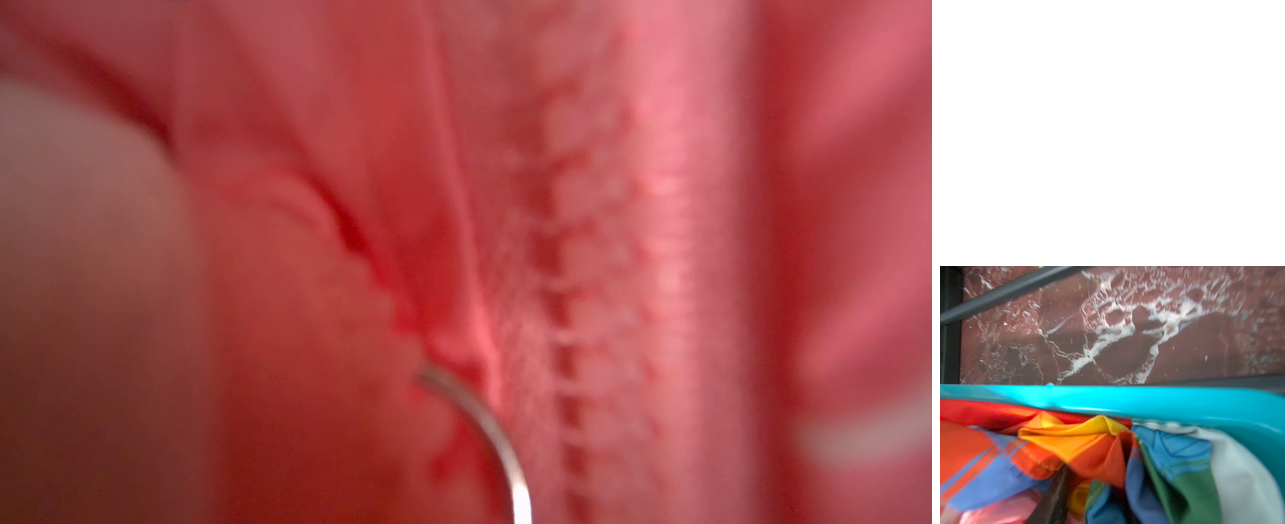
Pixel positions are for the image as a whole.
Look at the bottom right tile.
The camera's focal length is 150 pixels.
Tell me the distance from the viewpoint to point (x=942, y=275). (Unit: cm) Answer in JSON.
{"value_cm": 24.2}
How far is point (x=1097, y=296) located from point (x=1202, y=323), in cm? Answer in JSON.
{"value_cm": 13.0}
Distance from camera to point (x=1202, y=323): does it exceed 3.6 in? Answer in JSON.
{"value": true}
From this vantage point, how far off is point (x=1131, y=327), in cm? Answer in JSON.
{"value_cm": 18.1}
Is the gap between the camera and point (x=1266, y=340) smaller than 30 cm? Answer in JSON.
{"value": true}
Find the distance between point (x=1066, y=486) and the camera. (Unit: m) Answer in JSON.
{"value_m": 0.077}
